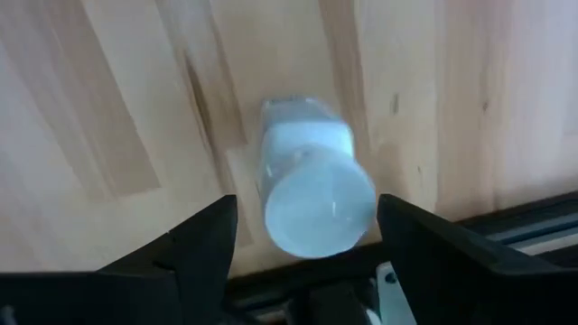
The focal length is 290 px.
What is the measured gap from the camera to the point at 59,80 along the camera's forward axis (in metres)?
0.150

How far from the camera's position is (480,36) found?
0.167m

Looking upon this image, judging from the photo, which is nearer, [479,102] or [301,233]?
[301,233]

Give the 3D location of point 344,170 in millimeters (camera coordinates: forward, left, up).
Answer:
(91, -18, -2)

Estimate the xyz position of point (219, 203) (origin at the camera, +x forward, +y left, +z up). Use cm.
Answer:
(9.6, 2.2, -1.3)

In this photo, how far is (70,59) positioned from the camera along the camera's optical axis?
0.147 meters

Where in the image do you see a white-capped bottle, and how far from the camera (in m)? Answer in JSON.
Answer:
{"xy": [315, 203], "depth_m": 0.093}

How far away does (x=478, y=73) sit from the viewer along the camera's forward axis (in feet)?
0.574

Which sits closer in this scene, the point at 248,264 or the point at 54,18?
the point at 54,18

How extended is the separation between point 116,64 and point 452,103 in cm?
19.2

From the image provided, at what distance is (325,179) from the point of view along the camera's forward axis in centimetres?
9.1

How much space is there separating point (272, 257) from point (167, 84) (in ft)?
0.426

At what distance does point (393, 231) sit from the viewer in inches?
3.74

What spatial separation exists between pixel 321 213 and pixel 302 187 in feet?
0.037

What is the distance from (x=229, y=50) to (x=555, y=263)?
267 mm

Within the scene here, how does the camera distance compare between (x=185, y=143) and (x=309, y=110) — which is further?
(x=185, y=143)

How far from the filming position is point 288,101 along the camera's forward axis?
0.529 ft

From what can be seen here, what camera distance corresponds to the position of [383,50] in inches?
6.47
